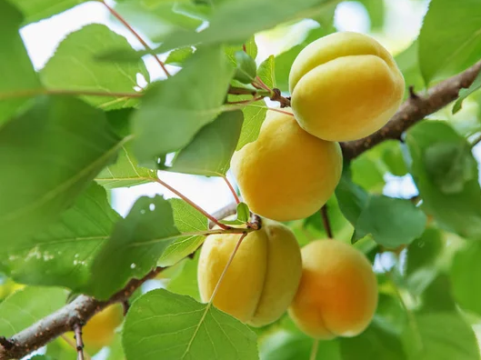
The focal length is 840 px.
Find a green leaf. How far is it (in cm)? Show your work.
Position in the image: (181, 105)
Edges: (136, 157), (225, 54)
Apparent size = sqrt((225 - 136)**2 + (157 - 54)**2) = 136 px
Physical size ~ 5.0 cm
Depth = focal length * physical size / apparent size = 840 * 5.0 / 136 = 30.9 cm
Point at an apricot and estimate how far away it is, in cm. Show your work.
Position in the image: (345, 86)
Edges: (292, 100), (400, 72)
Apparent size = sqrt((400 - 292)**2 + (100 - 72)**2) = 112 px
Physical size ~ 4.9 cm
Depth = focal length * physical size / apparent size = 840 * 4.9 / 112 = 36.8 cm
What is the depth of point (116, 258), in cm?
35.6
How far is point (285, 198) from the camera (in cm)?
39.1
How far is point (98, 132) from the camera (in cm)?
32.5
